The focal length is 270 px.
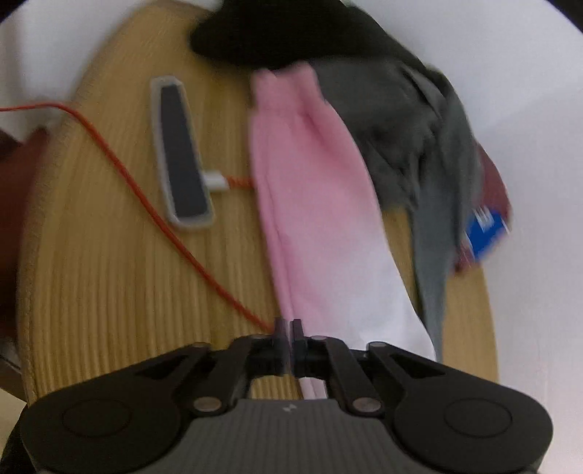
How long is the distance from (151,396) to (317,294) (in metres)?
0.161

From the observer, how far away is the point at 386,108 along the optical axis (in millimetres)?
280

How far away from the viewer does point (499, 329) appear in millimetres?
539

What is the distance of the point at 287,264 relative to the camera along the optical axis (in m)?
0.202

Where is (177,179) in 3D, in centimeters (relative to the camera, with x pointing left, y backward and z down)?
(7.9, -17.1, -5.1)

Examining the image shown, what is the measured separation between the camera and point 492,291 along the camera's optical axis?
56.8 centimetres

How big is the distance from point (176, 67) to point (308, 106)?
0.460ft

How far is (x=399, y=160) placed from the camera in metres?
0.306

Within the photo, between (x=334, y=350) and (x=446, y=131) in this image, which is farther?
(x=446, y=131)

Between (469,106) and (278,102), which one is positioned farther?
(469,106)

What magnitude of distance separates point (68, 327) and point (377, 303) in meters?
0.236

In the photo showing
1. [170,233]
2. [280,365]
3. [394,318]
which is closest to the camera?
[280,365]

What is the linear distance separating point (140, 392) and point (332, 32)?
36.2cm

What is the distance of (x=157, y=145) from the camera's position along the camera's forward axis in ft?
0.555

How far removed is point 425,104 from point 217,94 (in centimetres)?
26.0

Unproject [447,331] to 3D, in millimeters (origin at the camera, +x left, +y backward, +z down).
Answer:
(-237, -356, 119)

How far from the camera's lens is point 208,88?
0.217 meters

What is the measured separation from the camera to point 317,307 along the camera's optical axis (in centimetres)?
20.4

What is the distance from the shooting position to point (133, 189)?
0.152m

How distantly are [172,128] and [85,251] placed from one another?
0.372 ft

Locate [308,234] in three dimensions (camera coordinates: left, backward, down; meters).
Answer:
(-0.013, -0.218, -0.015)

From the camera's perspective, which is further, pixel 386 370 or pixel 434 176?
pixel 434 176

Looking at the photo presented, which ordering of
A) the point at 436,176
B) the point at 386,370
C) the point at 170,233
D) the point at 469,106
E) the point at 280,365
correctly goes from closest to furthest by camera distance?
the point at 386,370
the point at 280,365
the point at 170,233
the point at 436,176
the point at 469,106
